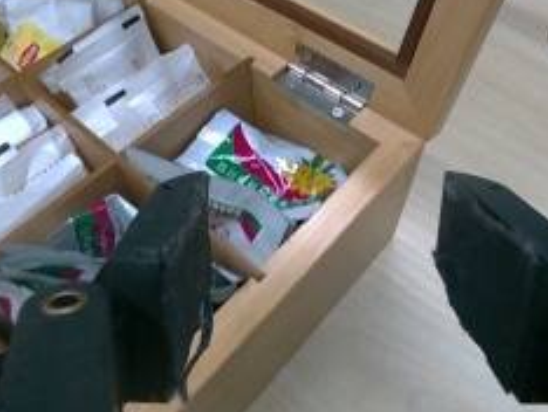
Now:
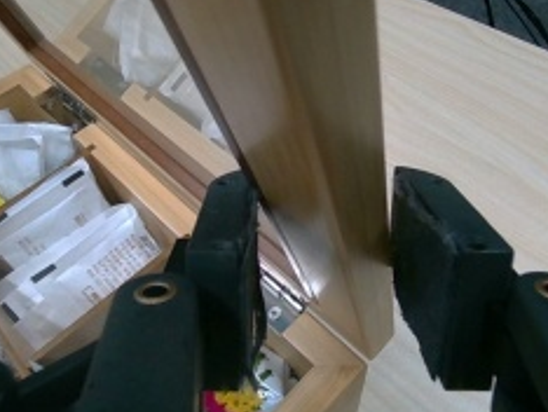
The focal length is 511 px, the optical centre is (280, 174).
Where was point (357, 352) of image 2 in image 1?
[414, 136]
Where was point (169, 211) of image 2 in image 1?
[230, 41]
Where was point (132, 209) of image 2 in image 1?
[189, 49]
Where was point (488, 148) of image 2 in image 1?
hidden
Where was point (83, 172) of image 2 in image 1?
[139, 17]
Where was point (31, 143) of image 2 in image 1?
out of view
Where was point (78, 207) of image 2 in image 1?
[135, 50]
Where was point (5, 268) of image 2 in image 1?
[71, 104]
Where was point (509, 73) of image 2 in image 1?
out of view
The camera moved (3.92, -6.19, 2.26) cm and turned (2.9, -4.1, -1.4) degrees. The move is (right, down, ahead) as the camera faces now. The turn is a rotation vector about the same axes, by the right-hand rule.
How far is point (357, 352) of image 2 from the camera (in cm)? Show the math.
In image 1: (414, 136)
Lens distortion: small
Corrected for the turn = (414, 136) rotated by (-2.9, 4.1, 1.4) degrees = (454, 165)
Disparity in y = 165 - 352 = -187 px
Pixels from centre = 165 - 174 = -9 px
Depth = (focal length * move down - pixels from centre * move ahead) / disparity = (511 * (-6.19) - (-9) * 2.26) / (-187) = (-3163.09 - (-20.34)) / (-187) = -3142.75 / (-187) = 16.8 cm
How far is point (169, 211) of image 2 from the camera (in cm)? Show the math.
In image 1: (230, 41)
Lens distortion: small
Corrected for the turn = (230, 41) rotated by (-2.9, 4.1, 1.4) degrees = (270, 68)
Disparity in y = 68 - 211 = -143 px
Pixels from centre = 68 - 174 = -106 px
Depth = (focal length * move down - pixels from centre * move ahead) / disparity = (511 * (-6.19) - (-106) * 2.26) / (-143) = (-3163.09 - (-239.56)) / (-143) = -2923.53 / (-143) = 20.4 cm
